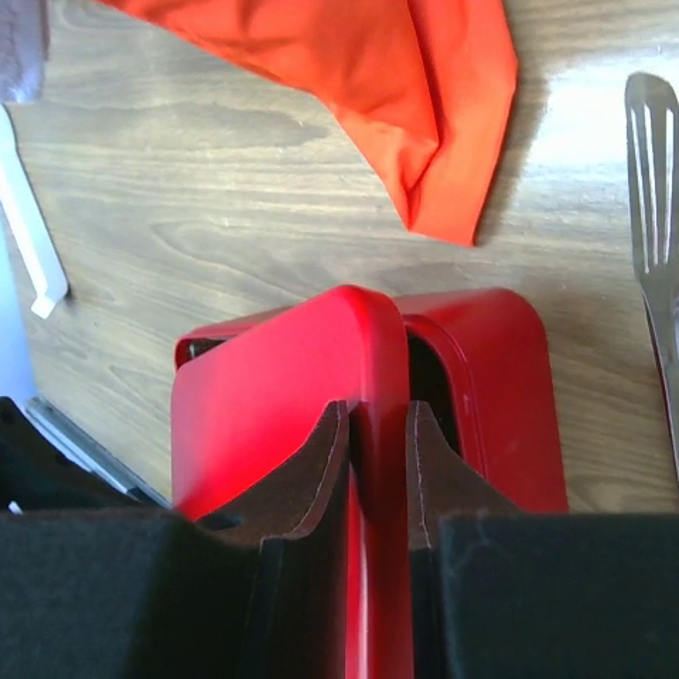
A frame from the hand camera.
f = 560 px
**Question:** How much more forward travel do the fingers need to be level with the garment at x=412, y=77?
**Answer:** Looks like 0.106 meters.

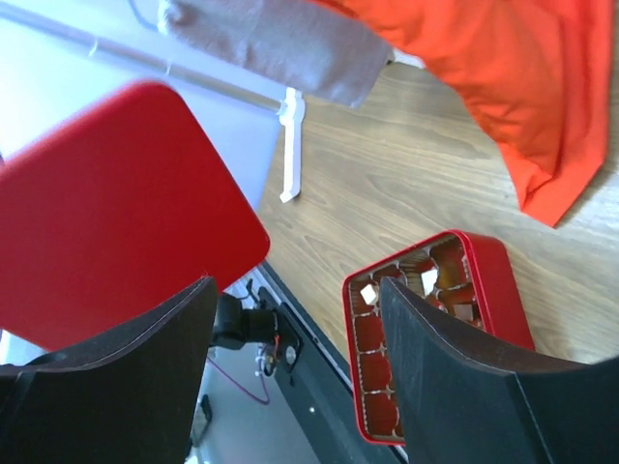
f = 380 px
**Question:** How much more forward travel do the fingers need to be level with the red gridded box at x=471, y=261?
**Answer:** Looks like 0.107 meters.

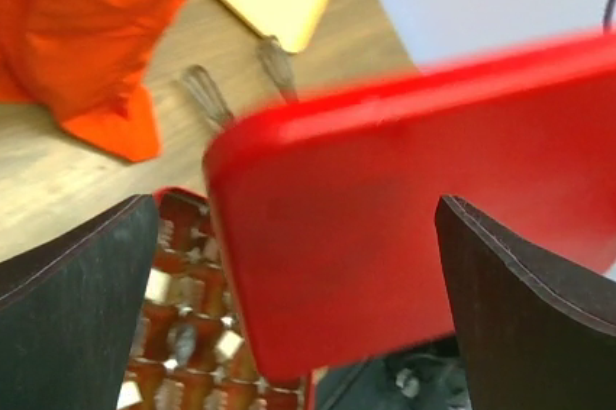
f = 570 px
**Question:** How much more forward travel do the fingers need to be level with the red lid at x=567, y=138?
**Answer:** Looks like 0.029 meters.

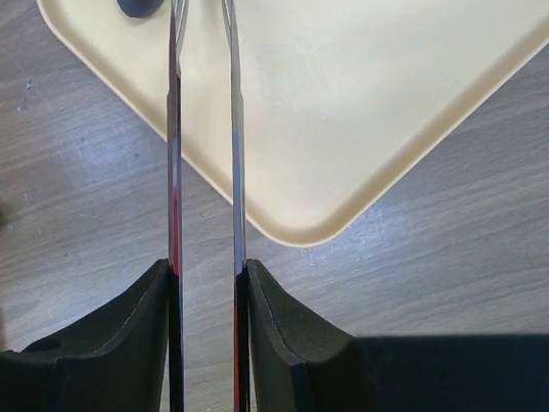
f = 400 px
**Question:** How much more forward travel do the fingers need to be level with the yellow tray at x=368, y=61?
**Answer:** Looks like 0.129 meters.

